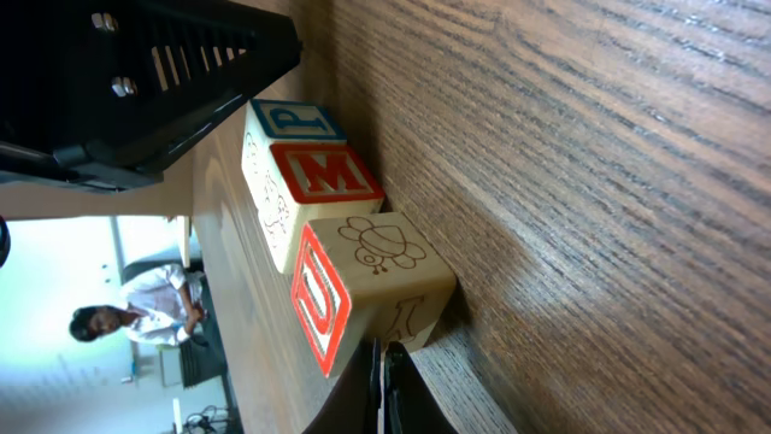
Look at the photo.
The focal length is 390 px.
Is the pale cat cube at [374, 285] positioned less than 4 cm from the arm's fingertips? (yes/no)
yes
